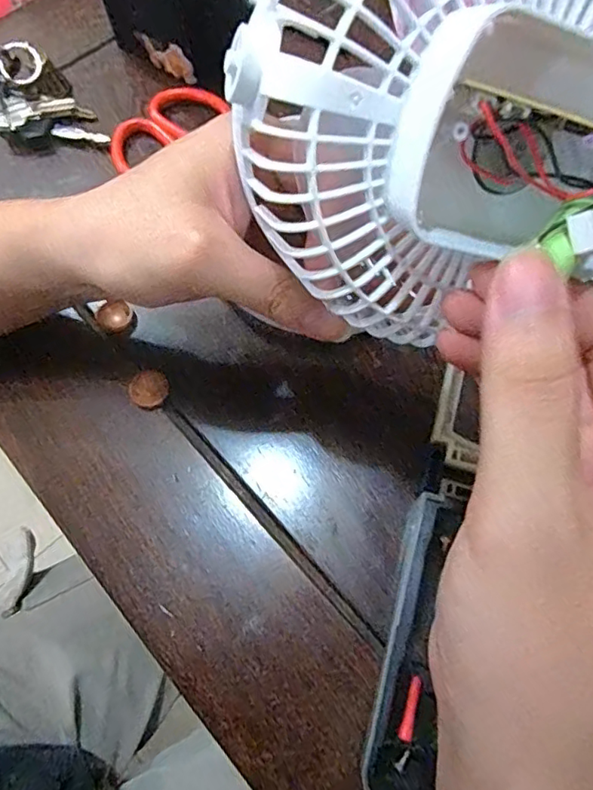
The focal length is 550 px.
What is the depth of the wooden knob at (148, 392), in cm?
29.8
